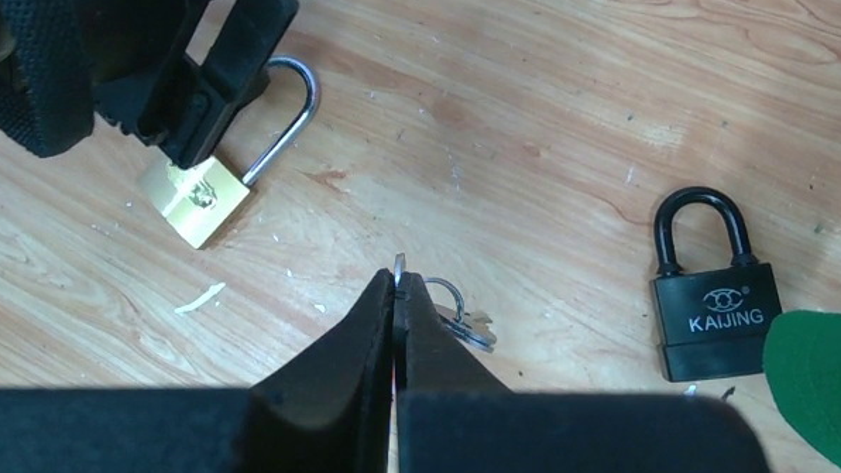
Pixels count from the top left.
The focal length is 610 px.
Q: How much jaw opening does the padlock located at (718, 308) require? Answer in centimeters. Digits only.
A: 5.2
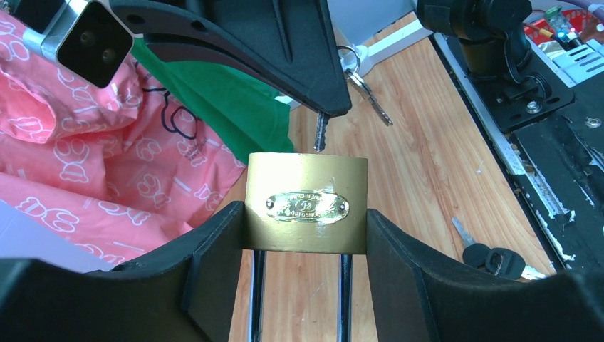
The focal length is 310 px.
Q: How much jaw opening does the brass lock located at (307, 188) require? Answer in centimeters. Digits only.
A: 5.5
